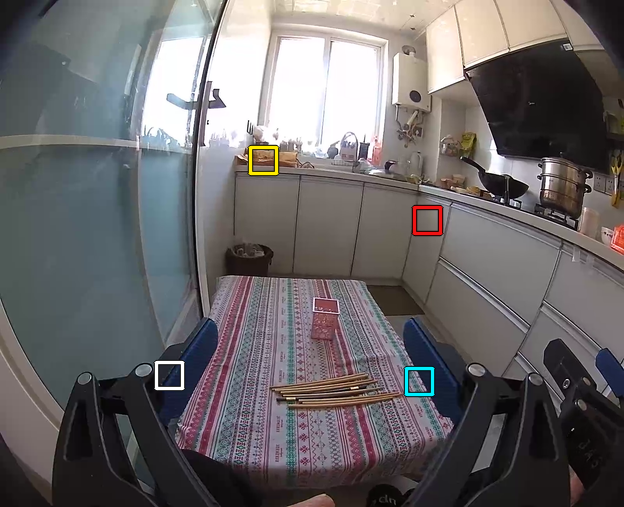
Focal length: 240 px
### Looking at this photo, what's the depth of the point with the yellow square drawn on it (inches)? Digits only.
53

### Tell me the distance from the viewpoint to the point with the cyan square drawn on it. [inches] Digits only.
20

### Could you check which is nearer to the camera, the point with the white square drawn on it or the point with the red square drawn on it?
point with the white square drawn on it

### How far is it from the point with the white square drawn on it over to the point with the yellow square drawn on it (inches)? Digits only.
56

